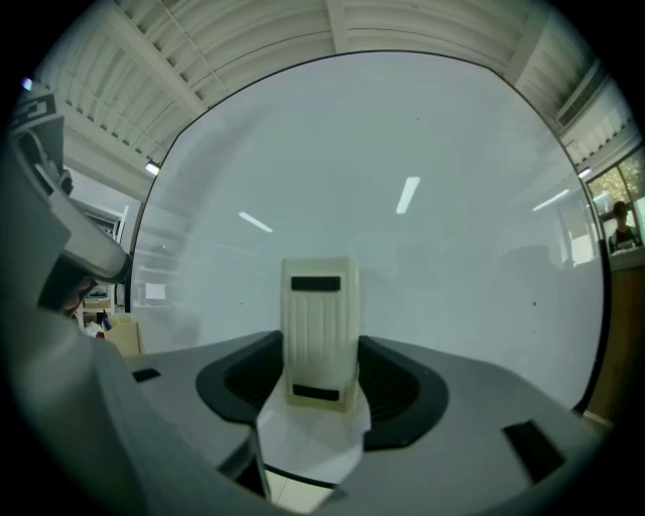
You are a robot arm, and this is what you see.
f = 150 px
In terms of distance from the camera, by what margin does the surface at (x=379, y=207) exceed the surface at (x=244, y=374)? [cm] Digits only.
9.8
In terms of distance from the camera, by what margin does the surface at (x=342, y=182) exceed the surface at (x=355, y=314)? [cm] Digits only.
8.3
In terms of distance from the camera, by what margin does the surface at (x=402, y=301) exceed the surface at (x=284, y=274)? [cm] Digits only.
2.7
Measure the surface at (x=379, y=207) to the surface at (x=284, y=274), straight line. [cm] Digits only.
12.5
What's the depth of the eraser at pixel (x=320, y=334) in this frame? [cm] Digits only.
9.5
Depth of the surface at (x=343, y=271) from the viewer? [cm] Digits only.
10.0
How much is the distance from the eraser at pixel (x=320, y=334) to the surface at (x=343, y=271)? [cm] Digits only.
4.5
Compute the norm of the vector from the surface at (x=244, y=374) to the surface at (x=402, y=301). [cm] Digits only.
13.7
